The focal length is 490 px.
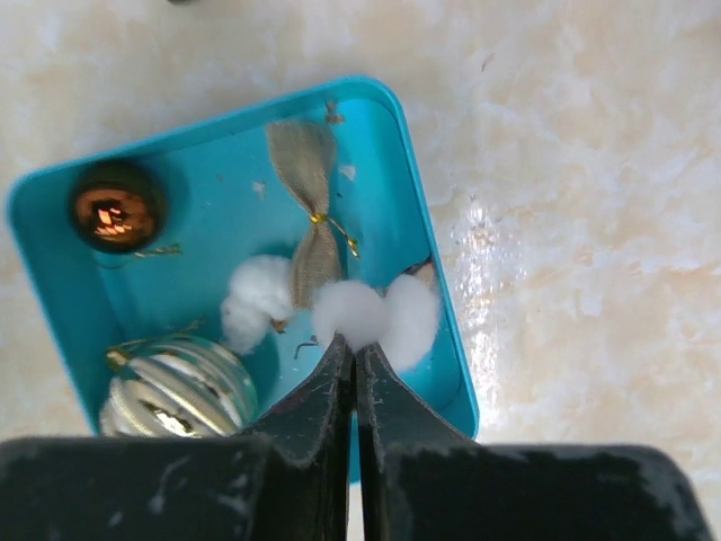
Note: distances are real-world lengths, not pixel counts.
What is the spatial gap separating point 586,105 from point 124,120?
9.89 inches

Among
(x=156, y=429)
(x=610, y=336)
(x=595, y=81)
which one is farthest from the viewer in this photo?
(x=610, y=336)

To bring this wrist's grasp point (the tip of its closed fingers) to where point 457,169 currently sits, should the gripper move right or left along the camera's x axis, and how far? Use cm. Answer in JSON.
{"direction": "right", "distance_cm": 5.5}

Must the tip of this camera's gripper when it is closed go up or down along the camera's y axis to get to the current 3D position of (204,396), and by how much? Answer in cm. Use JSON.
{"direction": "down", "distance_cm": 3.7}

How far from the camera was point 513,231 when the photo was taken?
0.891ft

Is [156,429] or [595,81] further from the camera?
[595,81]

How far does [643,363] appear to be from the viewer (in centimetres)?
28.2

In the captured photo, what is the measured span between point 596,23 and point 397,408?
0.836 ft

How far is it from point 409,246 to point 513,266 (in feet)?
0.199

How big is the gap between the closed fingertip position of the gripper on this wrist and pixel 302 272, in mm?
108

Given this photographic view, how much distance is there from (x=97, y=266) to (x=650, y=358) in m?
0.323

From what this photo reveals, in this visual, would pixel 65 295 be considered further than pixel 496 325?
No

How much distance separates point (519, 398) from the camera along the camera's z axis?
0.288 m

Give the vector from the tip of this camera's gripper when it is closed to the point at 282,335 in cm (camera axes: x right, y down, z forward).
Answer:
(-4.3, 1.6, 13.1)

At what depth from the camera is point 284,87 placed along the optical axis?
263 mm

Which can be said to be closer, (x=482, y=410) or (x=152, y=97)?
(x=152, y=97)

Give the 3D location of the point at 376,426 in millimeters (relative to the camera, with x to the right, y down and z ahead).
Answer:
(3, 25, 78)

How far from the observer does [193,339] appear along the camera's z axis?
0.832ft

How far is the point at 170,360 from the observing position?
23.5 centimetres

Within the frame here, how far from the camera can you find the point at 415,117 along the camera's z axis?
26.3 centimetres

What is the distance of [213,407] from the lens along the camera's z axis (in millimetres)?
229

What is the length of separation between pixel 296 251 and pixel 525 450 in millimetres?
223

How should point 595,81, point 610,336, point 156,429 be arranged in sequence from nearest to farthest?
point 156,429, point 595,81, point 610,336

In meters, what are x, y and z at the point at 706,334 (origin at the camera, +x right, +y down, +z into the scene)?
(0.202, 0.037, 0.278)

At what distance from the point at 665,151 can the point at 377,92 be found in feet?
0.538

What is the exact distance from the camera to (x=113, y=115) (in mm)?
268

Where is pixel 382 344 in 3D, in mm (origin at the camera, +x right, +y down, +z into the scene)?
(6, 20, 132)
